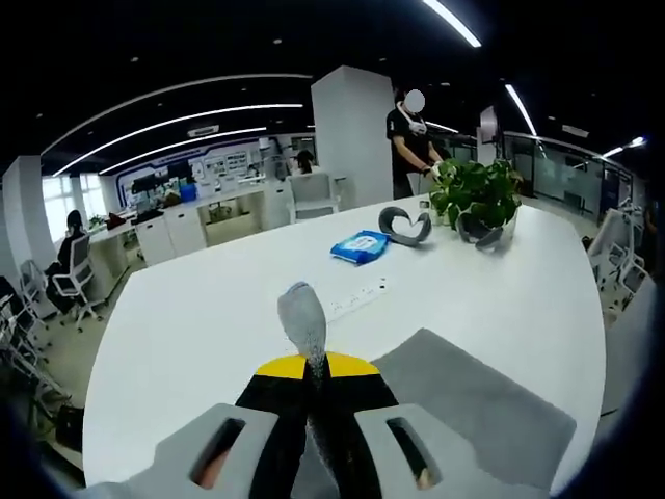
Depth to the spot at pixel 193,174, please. The camera is 4.812 m from the spot at pixel 193,174.
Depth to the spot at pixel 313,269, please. The camera is 0.577 m from the spot at pixel 313,269.
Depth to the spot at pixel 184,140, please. The camera is 4.412 m from the spot at pixel 184,140.
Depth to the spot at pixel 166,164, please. The camera is 4.383 m from the spot at pixel 166,164.
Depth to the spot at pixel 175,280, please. The camera is 0.570 m from the spot at pixel 175,280.
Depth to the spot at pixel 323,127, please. The camera is 3.507 m from the spot at pixel 323,127.
